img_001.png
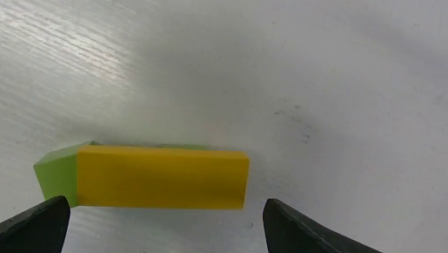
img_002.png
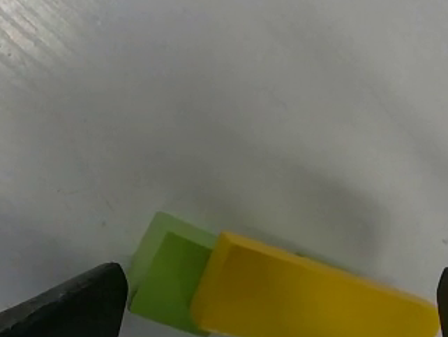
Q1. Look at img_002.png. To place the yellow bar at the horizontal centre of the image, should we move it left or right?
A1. left

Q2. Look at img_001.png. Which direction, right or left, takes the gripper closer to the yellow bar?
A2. left

